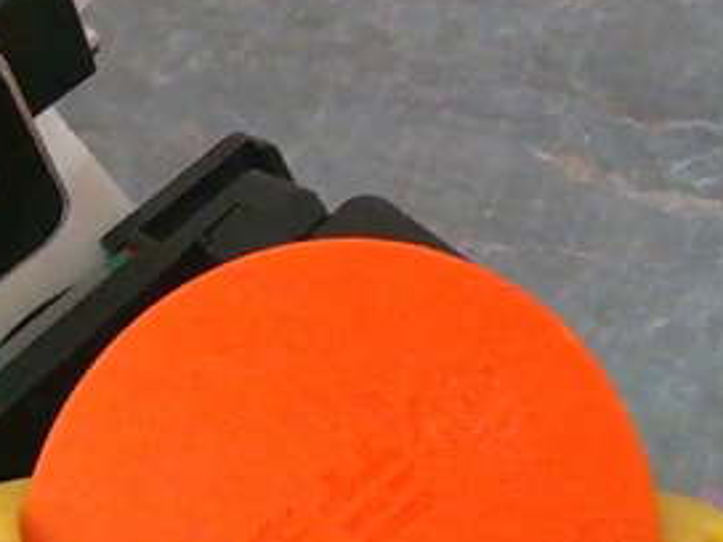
Do you think pixel (206, 511) or pixel (14, 166) is closer to the camera?
Pixel (206, 511).
Work out how far pixel (378, 189) is from the camera's viewpoint.
52.4cm.
What is the distance between the camera and pixel (70, 535)?
7.9cm.
At what distance from the camera does pixel (711, 386) appear?
41.1cm.
what depth is pixel (184, 312) at
8.7cm.
What's the distance to pixel (171, 328) from the camera position?
8.6cm.
In three-dimensional space, how far apart are pixel (206, 511) and pixel (14, 166)?
6.8cm.
